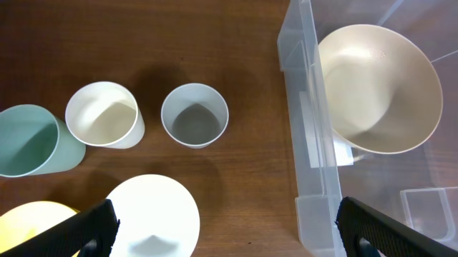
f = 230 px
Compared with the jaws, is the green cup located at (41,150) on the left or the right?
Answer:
Left.
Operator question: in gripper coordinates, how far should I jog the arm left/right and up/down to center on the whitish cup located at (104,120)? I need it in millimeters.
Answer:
174 millimeters to the left, 58 millimeters down.
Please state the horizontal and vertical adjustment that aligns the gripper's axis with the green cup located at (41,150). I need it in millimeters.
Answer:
253 millimeters to the left, 89 millimeters down.
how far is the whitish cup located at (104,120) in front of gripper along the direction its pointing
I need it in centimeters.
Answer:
22.2 centimeters.
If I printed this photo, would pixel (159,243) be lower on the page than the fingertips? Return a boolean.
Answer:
True.
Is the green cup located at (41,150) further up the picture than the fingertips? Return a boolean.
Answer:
True.
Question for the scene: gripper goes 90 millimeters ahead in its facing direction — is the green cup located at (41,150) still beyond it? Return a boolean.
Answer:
True
